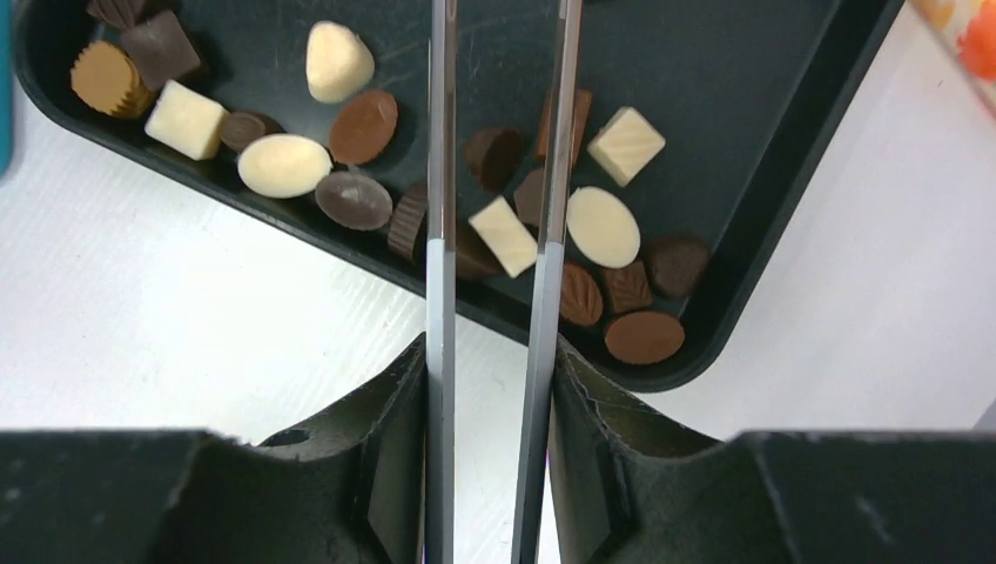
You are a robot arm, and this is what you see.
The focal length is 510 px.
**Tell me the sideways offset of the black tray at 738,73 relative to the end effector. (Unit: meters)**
0.117 m right

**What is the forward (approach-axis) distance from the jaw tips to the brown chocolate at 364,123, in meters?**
0.116 m

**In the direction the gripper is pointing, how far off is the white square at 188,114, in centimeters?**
11.9 cm

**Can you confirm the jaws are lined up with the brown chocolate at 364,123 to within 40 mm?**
no

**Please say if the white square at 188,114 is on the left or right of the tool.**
left

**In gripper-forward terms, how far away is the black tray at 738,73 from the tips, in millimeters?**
147 mm

